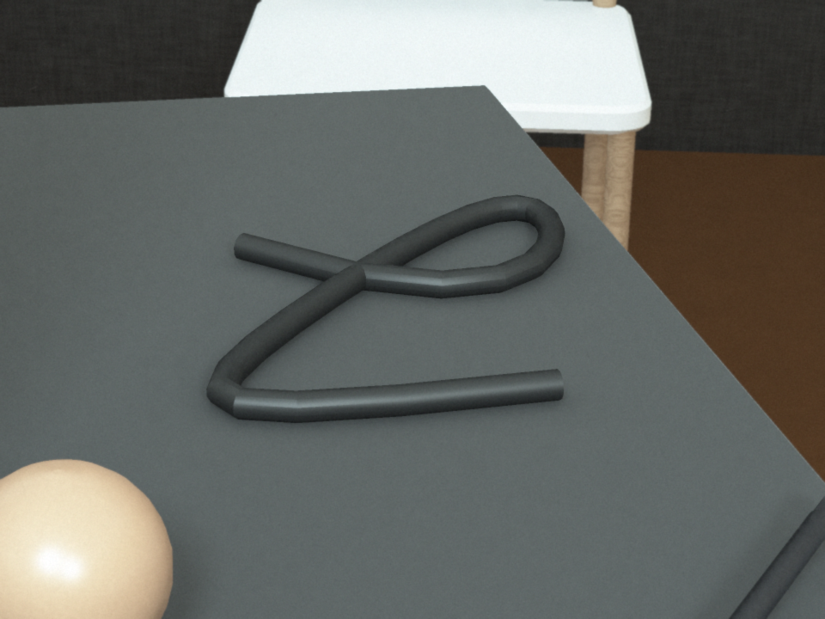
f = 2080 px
Roughly how far is the surface at (106, 532) from the surface at (29, 518) in the actual scene? No need to be exact. -> 1 centimeter.
Distance, the surface at (545, 146) to the surface at (118, 528)? No need to be exact. -> 311 centimeters.
How far is the surface at (11, 165) from me, looking through this camera? No need to be exact. -> 55 centimeters.
Relative to the camera, is the surface at (752, 548) farther off than the surface at (118, 528)? -> Yes.
What's the distance from my viewpoint to the surface at (558, 374)? No need to be exact. -> 42 centimeters.
What's the depth to the surface at (106, 532)? No need to be exact. -> 31 centimeters.
Need depth of the surface at (29, 518) from the camera. No need to be exact. -> 31 centimeters.
